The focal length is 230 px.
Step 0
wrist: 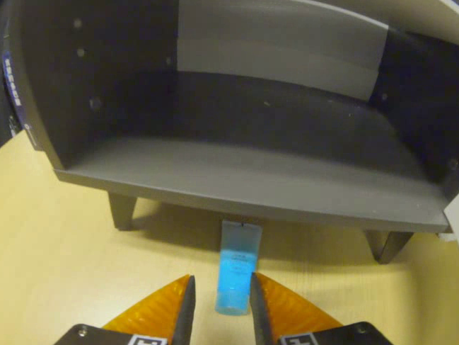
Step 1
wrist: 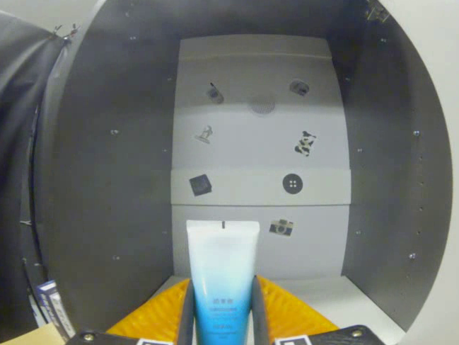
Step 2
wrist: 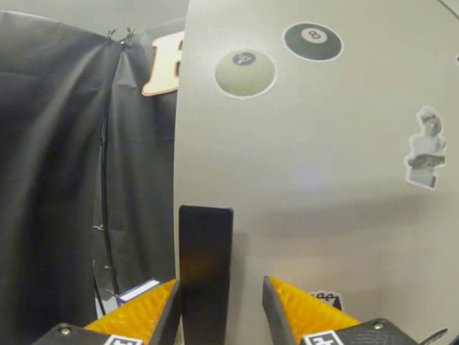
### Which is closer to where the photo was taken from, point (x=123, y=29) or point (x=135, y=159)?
Pretty sure it's point (x=135, y=159).

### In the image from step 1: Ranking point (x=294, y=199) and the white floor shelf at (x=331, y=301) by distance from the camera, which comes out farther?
Point (x=294, y=199) sits farther back.

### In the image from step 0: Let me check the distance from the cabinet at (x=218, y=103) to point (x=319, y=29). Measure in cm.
That's roughly 23cm.

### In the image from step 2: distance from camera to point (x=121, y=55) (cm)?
76cm.

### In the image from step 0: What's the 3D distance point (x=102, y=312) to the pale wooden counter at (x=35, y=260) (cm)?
That's roughly 12cm.

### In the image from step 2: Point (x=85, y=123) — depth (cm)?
Roughly 71cm.

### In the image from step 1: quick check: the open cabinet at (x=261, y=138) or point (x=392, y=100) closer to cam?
Point (x=392, y=100) sits closer.

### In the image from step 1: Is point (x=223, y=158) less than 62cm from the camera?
Yes.

